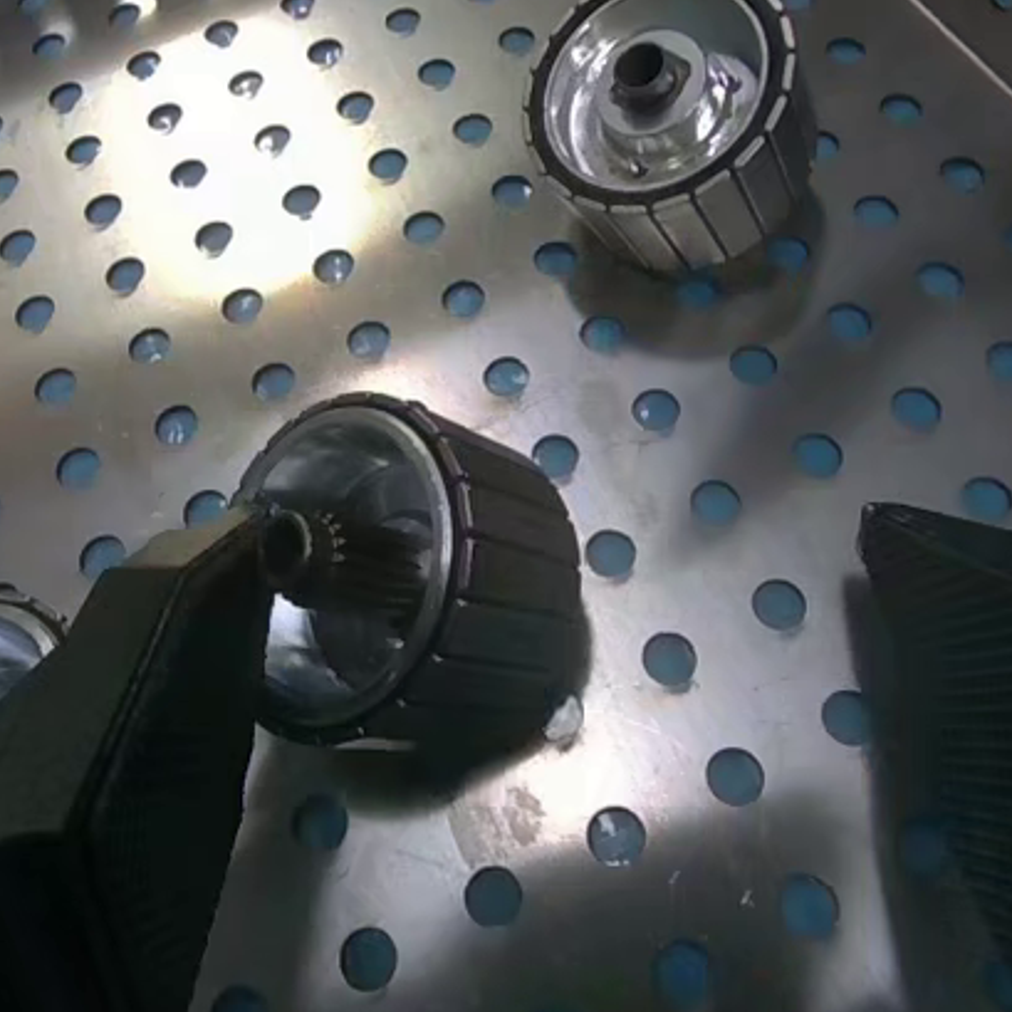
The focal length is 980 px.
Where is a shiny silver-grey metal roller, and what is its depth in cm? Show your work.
Location: (671, 127)
Edge pixels: (551, 179), (794, 57)
Apparent size = sqrt((794 - 551)^2 + (179 - 57)^2) = 272 px
Physical size ≈ 3.2 cm
Distance = focal length * physical size / apparent size = 980 * 3.2 / 272 = 11.5 cm
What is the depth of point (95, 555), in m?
0.127
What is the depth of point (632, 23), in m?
0.123
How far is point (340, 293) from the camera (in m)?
0.139
